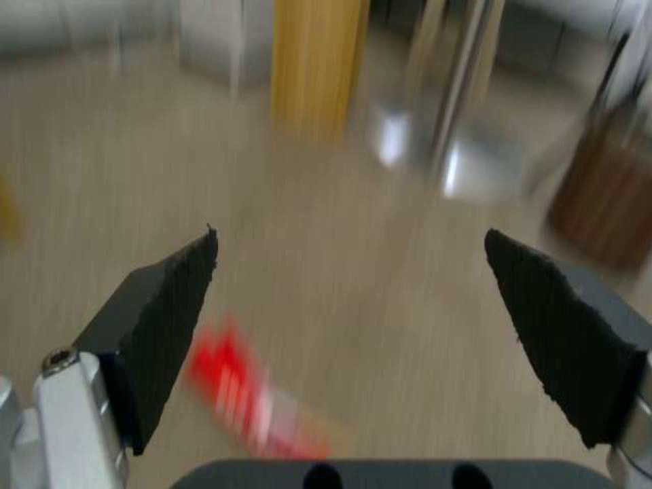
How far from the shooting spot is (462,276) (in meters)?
0.694

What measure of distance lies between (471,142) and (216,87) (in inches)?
33.89

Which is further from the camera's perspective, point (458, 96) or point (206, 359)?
point (458, 96)

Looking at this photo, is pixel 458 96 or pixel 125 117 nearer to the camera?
pixel 125 117

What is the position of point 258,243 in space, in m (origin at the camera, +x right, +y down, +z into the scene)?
(-0.139, 0.000, 0.670)

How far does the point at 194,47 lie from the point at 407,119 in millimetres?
839

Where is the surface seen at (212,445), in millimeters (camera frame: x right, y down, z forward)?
(-149, 199, 429)

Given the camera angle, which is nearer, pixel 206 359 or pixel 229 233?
pixel 206 359

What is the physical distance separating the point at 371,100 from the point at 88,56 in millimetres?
962

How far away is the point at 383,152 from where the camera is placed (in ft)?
3.215

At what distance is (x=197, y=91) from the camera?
1.045m

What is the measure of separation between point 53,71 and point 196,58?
0.428 m

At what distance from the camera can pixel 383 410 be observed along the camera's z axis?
0.491m

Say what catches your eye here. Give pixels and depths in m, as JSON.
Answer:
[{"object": "blurred wrapper", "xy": [251, 400], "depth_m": 0.458}]

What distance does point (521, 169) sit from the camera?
1048 millimetres

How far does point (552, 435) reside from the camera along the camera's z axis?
502mm

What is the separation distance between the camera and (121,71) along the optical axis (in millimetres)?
1052

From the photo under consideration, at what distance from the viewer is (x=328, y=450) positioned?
1.451 ft
